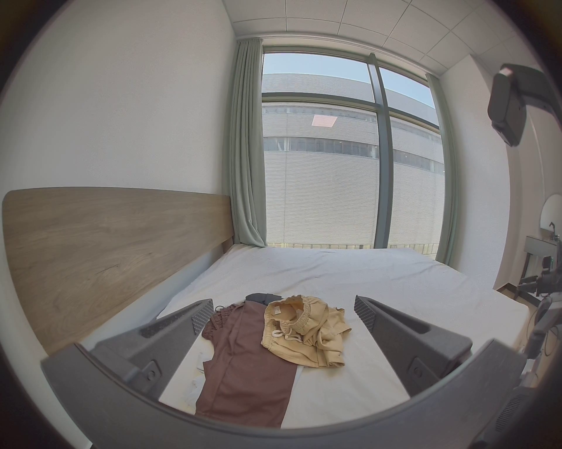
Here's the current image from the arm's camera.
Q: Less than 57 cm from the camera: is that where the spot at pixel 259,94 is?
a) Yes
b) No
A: b
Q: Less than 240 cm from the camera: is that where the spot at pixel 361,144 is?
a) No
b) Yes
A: b
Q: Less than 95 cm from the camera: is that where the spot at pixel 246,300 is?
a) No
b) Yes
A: b
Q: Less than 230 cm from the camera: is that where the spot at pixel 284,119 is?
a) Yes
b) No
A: a
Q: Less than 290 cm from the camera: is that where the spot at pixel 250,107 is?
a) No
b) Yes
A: b
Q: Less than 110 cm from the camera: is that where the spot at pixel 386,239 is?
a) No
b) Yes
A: a
